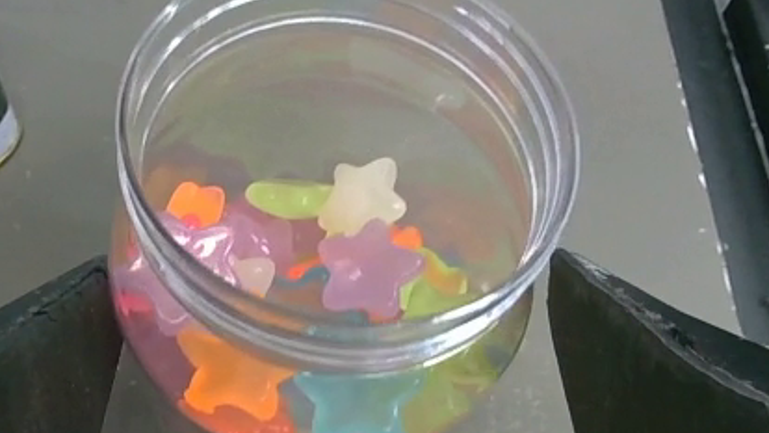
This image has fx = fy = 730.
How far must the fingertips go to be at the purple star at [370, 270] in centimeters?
Roughly 1.1 cm
